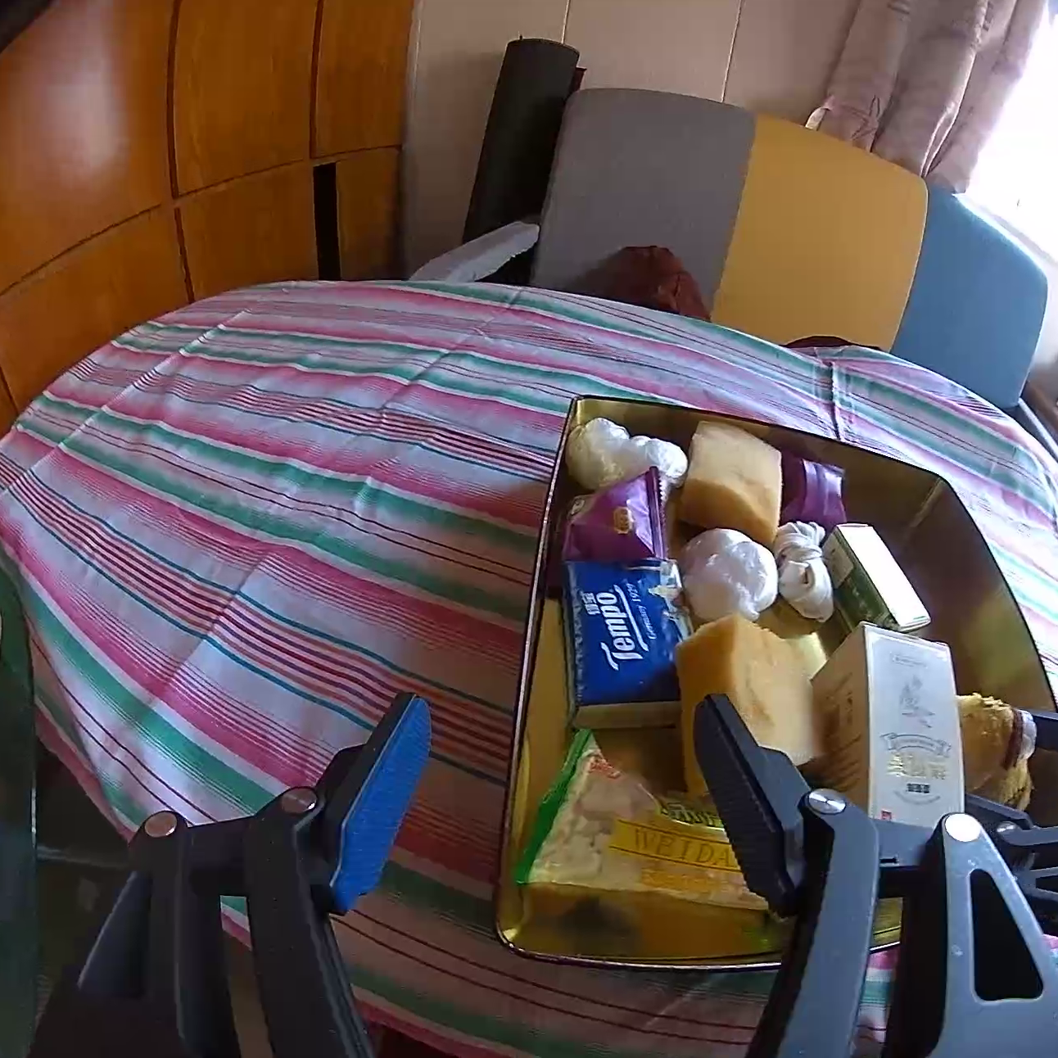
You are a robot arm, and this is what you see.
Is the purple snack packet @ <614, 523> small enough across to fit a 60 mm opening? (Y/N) Y.
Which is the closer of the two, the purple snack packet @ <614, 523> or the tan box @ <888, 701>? The tan box.
